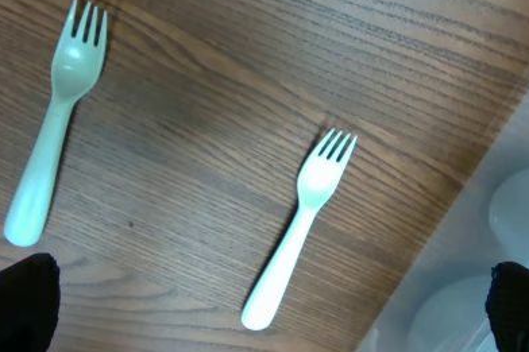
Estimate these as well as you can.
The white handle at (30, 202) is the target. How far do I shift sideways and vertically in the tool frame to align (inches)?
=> It's 5.7 in left and 3.4 in down.
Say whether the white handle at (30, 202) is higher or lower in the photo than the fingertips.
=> The white handle at (30, 202) is higher in the photo.
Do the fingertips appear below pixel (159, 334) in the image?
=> No.
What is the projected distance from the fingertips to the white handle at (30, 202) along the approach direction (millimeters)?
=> Around 140 mm to go.
